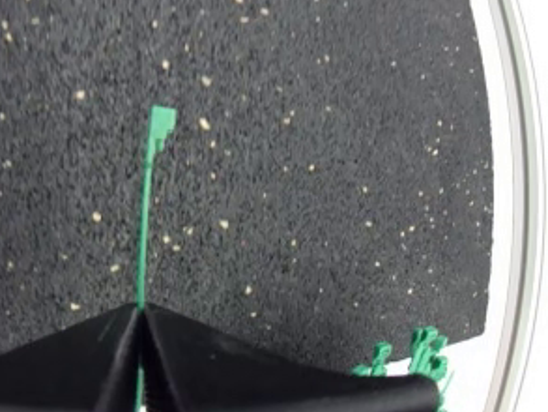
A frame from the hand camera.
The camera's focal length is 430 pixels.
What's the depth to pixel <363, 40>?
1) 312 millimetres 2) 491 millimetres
1)

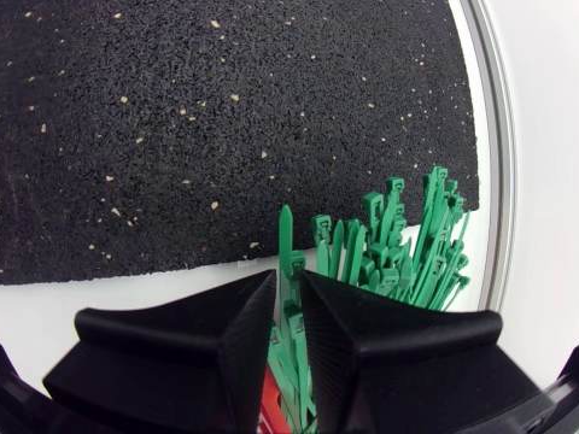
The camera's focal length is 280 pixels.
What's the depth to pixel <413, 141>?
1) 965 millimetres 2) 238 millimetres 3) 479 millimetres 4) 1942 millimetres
2)

